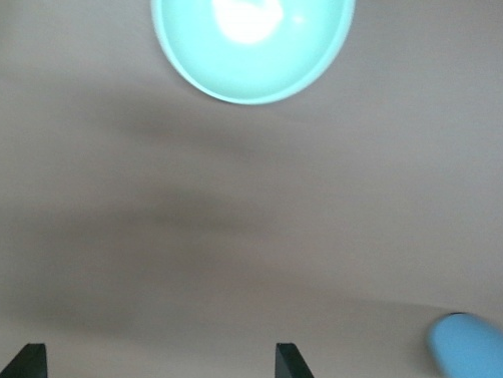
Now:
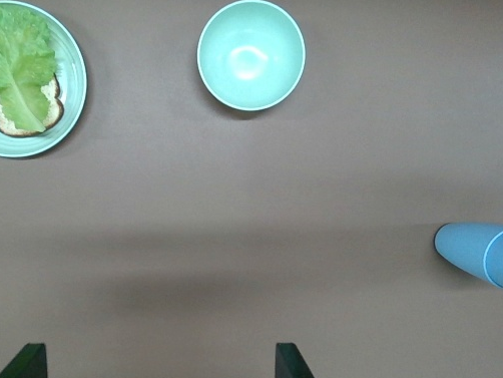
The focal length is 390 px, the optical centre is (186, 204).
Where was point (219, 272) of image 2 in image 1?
[136, 299]
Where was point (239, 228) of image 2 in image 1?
[176, 252]
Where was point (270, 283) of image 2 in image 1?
[199, 327]
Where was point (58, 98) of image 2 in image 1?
out of view
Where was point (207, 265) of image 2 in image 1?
[122, 287]
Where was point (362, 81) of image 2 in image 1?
[422, 89]
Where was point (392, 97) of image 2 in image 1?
[458, 126]
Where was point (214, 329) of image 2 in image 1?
[116, 360]
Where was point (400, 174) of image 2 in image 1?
[422, 238]
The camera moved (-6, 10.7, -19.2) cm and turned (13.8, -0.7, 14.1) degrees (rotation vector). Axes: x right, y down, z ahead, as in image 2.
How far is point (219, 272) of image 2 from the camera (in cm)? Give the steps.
In image 1: (136, 299)
Lens distortion: small
With the camera's turn undone = (136, 299) rotated by (-13.8, 0.7, -14.1) degrees = (175, 416)
Shift in y = 416 - 272 = 144 px
Pixels from centre = 416 - 204 = 212 px
Depth = (focal length * move down - pixels from centre * move ahead) / shift = (390 * 10.7 - 212 * (-19.2)) / 144 = (4173 - (-4070.4)) / 144 = 8243.4 / 144 = 57.2 cm
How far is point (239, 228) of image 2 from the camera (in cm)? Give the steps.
In image 1: (176, 252)
Lens distortion: small
With the camera's turn undone = (176, 252) rotated by (-13.8, 0.7, -14.1) degrees = (205, 352)
Shift in y = 352 - 228 = 124 px
Pixels from centre = 352 - 204 = 148 px
Depth = (focal length * move down - pixels from centre * move ahead) / shift = (390 * 10.7 - 148 * (-19.2)) / 124 = (4173 - (-2841.6)) / 124 = 7014.6 / 124 = 56.6 cm
